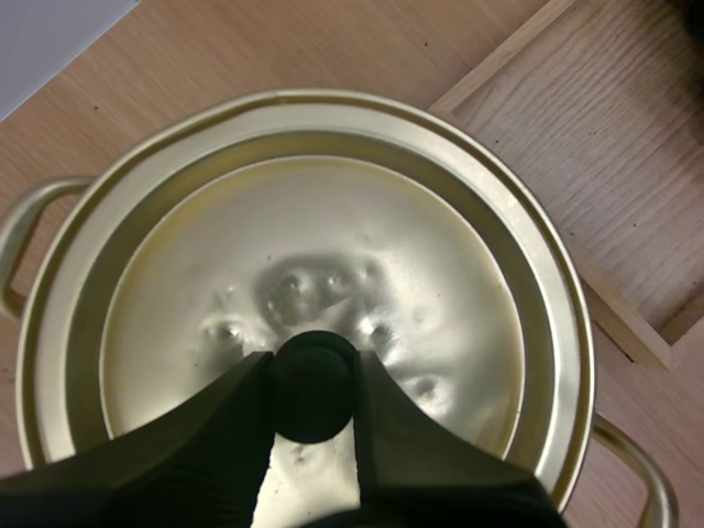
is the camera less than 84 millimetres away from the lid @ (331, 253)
No.
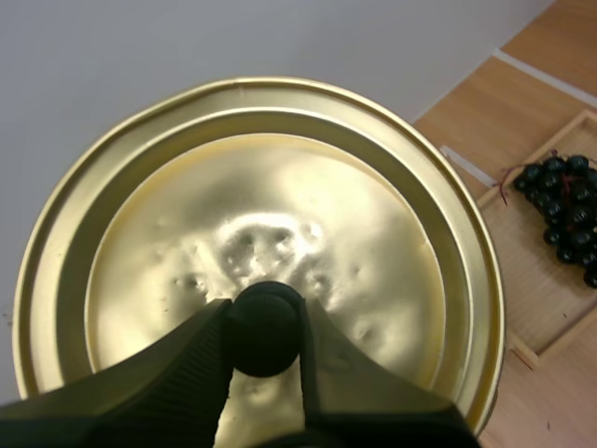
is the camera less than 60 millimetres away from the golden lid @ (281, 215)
No.
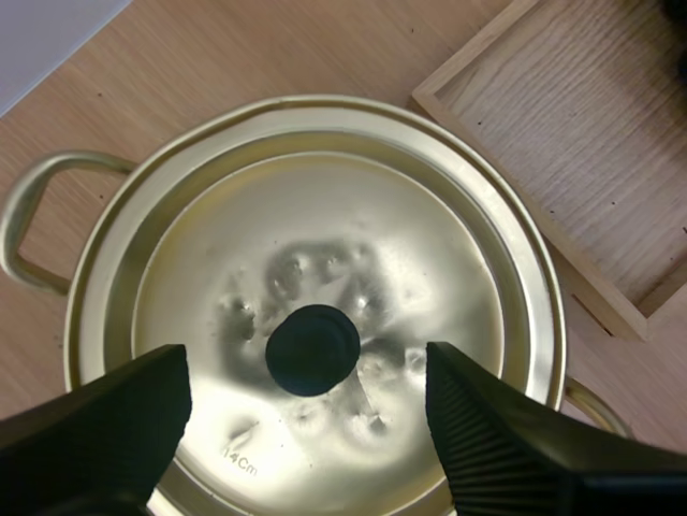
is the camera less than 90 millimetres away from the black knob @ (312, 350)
No.
